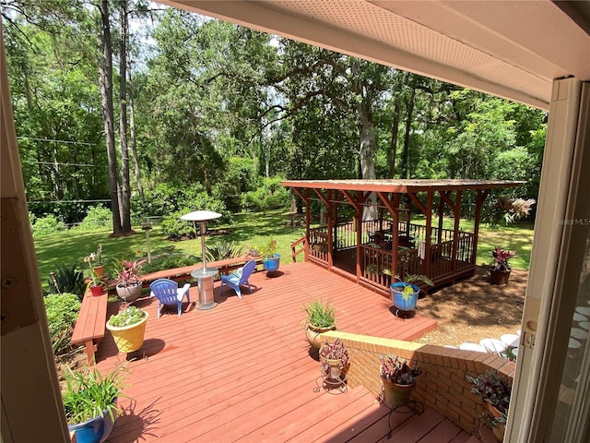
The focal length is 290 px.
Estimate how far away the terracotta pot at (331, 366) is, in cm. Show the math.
Endpoints: (331, 358), (331, 379)
True size ≈ 27.1 cm
Apparent size = 379 - 358 = 21 px
Depth = focal length * true size / apparent size = 290 * 27.1 / 21 = 374.2 cm
